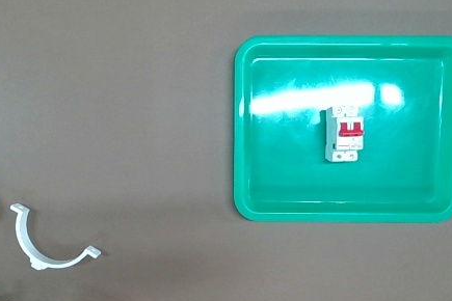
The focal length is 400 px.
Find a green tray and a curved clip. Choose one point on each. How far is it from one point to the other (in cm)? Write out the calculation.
Green tray: pixel (405, 84), depth ~ 58.8 cm
Curved clip: pixel (41, 263), depth ~ 62.4 cm
Gap across the image ~ 61.5 cm
Depth gap = 62.4 - 58.8 = 3.6 cm
Total distance = sqrt(gap across the image**2 + depth gap**2) = sqrt(61.5**2 + 3.6**2) = 61.6 cm
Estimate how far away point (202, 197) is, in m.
0.620
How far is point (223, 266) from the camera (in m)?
0.635
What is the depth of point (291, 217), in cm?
59.6
